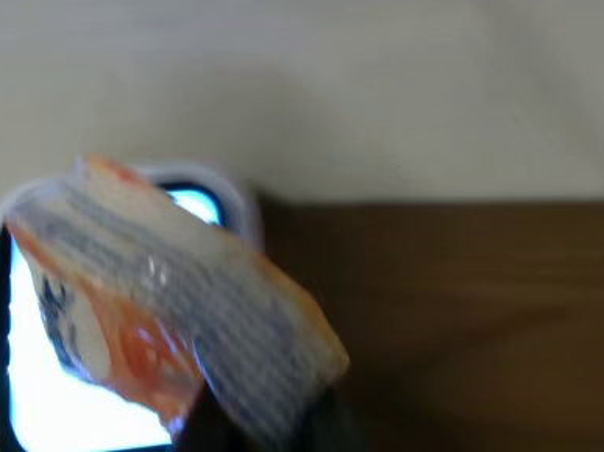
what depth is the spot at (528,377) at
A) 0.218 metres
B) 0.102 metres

A

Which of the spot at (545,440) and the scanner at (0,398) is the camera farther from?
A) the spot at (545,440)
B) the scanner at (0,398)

A

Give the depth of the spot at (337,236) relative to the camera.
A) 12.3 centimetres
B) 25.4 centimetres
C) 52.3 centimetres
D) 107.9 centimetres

B

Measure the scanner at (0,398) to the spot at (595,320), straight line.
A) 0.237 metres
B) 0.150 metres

A

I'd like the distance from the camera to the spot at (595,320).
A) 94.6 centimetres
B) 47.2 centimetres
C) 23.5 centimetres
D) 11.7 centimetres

C

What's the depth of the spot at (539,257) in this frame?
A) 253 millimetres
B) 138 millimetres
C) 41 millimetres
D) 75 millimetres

A

